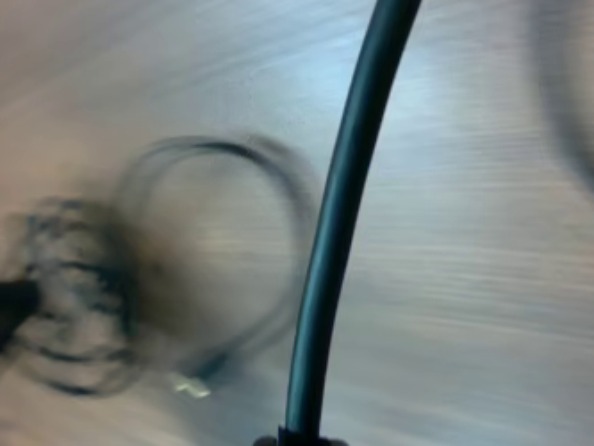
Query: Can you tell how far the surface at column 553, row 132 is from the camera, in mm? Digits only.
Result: 205
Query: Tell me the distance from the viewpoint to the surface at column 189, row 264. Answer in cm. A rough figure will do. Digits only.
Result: 36
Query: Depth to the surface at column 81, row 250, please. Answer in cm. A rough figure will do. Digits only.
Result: 44
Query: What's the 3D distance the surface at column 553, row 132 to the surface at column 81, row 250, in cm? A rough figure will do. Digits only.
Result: 35
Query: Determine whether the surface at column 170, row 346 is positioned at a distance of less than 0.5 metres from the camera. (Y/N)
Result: Y
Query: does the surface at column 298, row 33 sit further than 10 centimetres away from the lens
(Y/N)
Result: Y
